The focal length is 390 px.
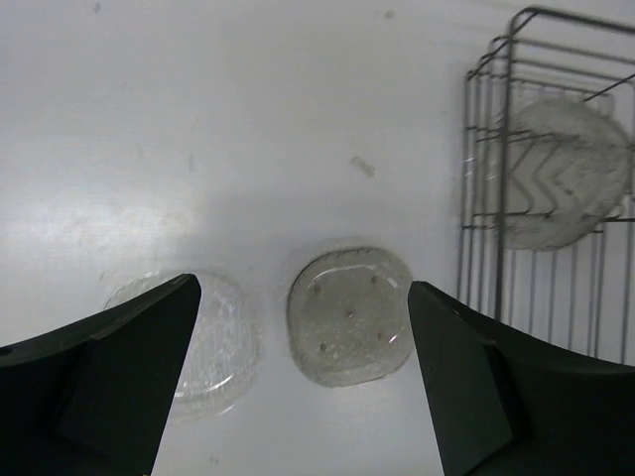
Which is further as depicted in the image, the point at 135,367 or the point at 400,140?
the point at 400,140

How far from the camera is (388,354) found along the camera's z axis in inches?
17.01

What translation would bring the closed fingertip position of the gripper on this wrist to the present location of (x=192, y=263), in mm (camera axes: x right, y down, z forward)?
(-114, 4, 226)

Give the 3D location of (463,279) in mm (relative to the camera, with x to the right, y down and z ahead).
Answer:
(170, 44, 453)

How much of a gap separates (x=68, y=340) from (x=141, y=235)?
0.301m

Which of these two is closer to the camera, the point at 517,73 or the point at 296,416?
the point at 296,416

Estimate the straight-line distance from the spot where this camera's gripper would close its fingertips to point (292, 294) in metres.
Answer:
0.255

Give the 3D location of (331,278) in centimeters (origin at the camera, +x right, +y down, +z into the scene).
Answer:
(1.5, 3.9, 41.1)

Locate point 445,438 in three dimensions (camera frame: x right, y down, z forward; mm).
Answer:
(35, 54, 106)

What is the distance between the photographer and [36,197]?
13.30 inches

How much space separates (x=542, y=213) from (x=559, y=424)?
375 millimetres

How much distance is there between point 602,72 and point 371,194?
0.358m

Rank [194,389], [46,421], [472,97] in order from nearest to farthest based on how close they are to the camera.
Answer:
[46,421], [194,389], [472,97]

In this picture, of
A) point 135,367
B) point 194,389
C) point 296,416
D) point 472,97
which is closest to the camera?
point 135,367

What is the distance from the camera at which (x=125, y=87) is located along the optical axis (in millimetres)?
353

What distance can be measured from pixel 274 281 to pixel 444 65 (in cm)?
30.6

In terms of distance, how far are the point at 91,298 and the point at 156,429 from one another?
287mm

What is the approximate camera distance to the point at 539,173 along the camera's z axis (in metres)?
0.385

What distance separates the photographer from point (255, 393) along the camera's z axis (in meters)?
0.396

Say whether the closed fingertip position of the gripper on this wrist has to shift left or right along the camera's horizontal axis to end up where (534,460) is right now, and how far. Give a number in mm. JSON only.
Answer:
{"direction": "right", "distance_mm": 44}

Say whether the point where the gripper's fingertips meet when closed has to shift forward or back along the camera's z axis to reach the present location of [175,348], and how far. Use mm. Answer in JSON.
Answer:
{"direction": "back", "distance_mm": 21}

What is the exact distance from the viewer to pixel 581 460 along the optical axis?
0.187ft

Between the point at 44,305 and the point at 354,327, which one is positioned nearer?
the point at 44,305

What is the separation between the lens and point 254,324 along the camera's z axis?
393 mm

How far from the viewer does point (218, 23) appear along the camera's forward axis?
0.372 metres

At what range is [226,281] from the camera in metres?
0.384
